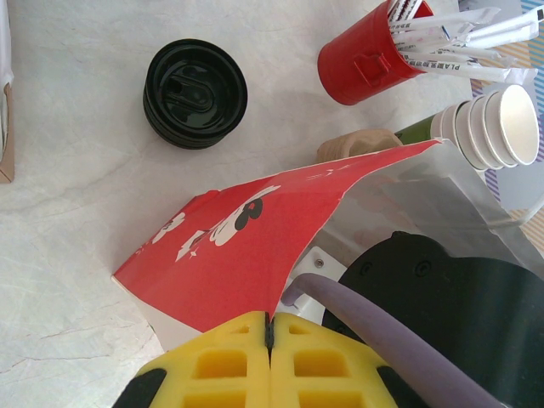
1. Checking: how far is the red paper bag at <247, 256> from my camera right now?
Roughly 122mm.
2. Estimate the distance from the camera to the pale marbled table at <77, 213>.
Roughly 287mm.
3. which is deeper the spot at <73, 296> or the spot at <254, 350>
The spot at <73, 296> is the farther one.
